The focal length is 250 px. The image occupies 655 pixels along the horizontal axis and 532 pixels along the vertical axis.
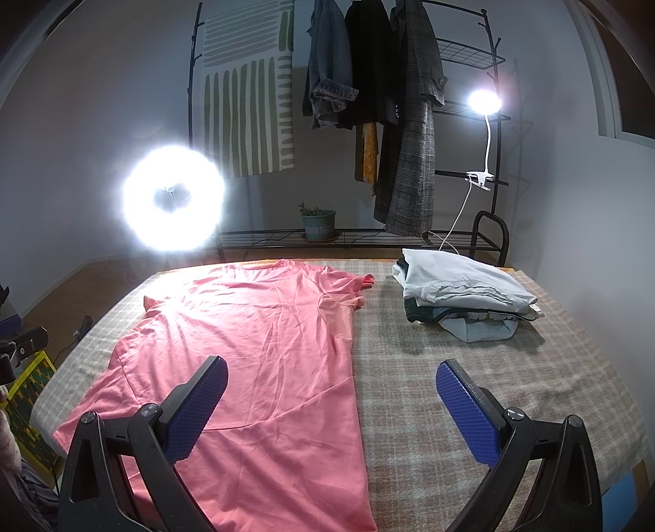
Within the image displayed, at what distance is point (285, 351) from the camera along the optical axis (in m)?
0.355

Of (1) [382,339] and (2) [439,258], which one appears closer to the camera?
(1) [382,339]

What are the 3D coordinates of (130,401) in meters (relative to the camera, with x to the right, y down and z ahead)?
(-0.289, 0.171, 0.252)

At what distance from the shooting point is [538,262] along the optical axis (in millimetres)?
1019

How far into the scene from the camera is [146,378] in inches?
11.69

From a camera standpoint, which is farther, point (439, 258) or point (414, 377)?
point (439, 258)

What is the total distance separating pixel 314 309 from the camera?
449mm

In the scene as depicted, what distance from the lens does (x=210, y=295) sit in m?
0.514

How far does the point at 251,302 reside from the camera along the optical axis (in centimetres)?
48.1

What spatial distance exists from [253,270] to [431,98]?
2.473 ft

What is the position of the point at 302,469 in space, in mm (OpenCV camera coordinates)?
(-26, 182, 199)

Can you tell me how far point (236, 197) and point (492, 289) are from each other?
157.1cm

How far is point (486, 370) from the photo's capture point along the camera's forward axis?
297 millimetres

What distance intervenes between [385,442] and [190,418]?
22.3 centimetres

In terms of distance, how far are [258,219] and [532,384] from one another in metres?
1.645

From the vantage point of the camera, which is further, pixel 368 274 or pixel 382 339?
pixel 368 274

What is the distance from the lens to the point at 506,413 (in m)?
0.063
